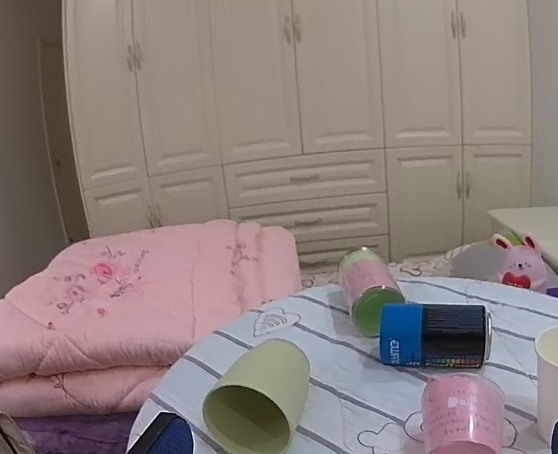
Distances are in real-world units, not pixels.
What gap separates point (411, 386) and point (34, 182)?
357.9 centimetres

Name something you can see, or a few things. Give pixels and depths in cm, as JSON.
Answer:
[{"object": "blue can", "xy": [434, 336], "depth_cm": 38.8}, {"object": "pink cup", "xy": [462, 427], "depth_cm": 25.3}, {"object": "green-and-pink jar", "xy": [369, 292], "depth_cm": 46.9}, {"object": "green cup", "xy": [257, 409], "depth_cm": 37.6}]

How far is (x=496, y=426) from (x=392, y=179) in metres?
1.913

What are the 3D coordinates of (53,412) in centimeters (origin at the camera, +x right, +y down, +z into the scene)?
(-58.8, 42.4, 91.7)

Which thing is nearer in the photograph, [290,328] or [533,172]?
[290,328]

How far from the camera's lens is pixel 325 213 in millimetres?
2152

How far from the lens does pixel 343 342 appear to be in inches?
18.79

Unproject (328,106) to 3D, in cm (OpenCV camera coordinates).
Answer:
(21.9, -57.4, 202.1)

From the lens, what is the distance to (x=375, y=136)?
6.703 feet

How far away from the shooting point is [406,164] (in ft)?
6.786

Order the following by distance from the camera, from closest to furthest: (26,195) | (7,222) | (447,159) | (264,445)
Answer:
(264,445)
(447,159)
(7,222)
(26,195)

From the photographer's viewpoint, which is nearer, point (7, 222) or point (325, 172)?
point (325, 172)

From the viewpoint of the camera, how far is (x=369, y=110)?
2.014 meters

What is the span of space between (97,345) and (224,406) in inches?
26.12

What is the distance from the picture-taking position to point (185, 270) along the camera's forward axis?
1.277 m

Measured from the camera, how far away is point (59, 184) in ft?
11.551

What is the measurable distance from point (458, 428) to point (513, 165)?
6.973 feet

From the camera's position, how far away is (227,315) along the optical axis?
1.022m
